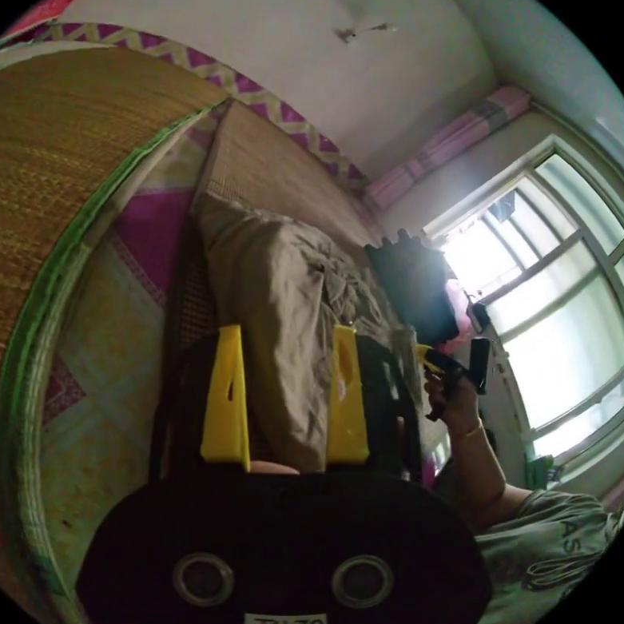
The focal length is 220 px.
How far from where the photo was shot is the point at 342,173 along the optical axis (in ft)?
5.949

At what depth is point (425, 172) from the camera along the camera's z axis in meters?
1.673

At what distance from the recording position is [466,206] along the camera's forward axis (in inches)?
60.73

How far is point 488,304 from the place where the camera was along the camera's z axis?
141.7 centimetres

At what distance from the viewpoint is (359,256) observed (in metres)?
0.745

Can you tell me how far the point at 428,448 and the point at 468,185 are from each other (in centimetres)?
203.8

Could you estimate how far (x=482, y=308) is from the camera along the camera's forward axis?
1.363 metres

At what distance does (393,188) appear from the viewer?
5.838 feet

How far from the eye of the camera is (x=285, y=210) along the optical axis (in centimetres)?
48.9

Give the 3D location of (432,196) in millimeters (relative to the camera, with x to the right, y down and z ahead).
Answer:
(1055, -995, 1667)

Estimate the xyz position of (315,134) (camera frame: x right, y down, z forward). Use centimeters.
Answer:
(5.4, -139.1, 146.0)

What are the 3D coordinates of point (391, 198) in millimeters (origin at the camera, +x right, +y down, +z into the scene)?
(725, -1021, 1838)

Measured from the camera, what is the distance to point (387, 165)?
1875mm
